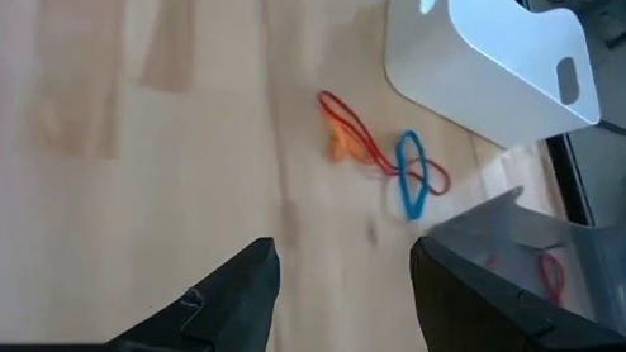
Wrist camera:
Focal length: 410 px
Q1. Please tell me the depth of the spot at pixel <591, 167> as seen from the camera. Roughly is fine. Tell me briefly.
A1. 2352 mm, roughly.

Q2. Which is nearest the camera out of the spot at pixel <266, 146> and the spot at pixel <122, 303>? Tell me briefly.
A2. The spot at pixel <122, 303>, by the look of it.

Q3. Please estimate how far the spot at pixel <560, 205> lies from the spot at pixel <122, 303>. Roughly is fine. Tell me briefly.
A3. Approximately 443 mm.

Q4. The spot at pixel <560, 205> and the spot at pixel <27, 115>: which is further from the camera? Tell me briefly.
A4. Farther: the spot at pixel <560, 205>

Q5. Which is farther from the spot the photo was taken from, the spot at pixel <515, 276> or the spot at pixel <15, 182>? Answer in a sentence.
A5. The spot at pixel <515, 276> is more distant.

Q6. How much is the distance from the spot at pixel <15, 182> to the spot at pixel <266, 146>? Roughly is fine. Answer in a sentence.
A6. It's about 140 mm.

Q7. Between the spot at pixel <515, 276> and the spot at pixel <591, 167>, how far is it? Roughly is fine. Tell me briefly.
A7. Straight line: 2447 mm.

